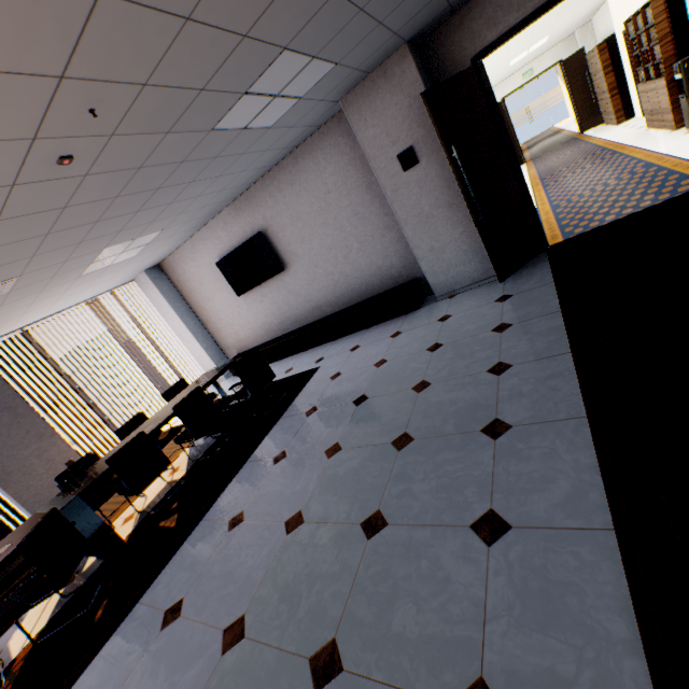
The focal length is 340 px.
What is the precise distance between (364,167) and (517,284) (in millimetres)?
2754

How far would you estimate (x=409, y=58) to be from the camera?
3.93 metres

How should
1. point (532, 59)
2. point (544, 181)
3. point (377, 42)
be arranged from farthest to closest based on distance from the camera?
1. point (532, 59)
2. point (544, 181)
3. point (377, 42)

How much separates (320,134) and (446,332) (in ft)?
11.4

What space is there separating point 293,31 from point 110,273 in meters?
5.27

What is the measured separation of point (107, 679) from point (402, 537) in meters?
2.24

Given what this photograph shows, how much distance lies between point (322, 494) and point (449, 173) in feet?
13.2

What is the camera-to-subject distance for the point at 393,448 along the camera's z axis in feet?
9.26

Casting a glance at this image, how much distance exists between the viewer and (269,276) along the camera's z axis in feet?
21.9

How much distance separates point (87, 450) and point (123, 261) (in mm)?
61346

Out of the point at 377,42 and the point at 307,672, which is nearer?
the point at 307,672

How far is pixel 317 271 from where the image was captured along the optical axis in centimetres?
632

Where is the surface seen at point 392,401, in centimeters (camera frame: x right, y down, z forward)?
(48, 57, 347)

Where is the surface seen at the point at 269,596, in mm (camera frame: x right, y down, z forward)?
(-478, 1612, 2199)

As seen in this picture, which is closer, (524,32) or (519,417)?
(519,417)

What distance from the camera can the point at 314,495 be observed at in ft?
9.29

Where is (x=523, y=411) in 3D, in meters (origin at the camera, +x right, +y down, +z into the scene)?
(1.26, 0.47, 2.42)

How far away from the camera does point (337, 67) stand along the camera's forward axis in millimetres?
3434

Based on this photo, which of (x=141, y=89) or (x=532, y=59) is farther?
(x=532, y=59)

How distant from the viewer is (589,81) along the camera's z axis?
11.4m

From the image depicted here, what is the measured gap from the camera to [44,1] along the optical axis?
1.34m

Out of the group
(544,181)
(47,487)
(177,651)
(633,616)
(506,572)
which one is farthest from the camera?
(544,181)

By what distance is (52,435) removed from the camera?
5.94m
